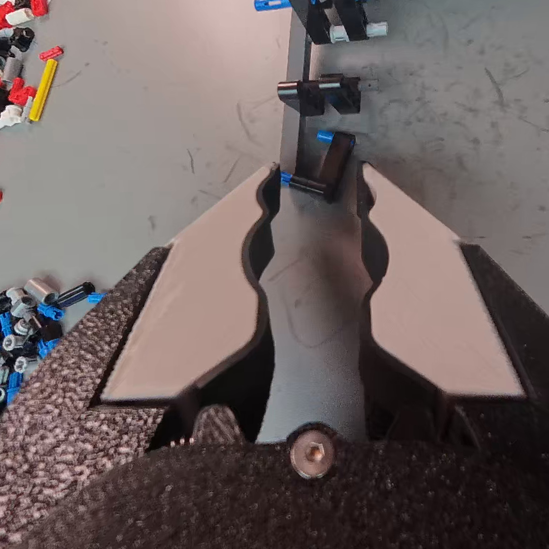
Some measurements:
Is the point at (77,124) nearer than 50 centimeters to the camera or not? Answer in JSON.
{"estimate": true}
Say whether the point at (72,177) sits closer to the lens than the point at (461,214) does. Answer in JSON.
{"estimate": false}
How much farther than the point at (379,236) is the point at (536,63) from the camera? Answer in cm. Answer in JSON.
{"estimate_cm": 2.5}
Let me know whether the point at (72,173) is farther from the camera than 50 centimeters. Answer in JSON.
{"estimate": false}
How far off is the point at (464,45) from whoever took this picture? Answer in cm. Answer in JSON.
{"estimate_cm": 13.5}
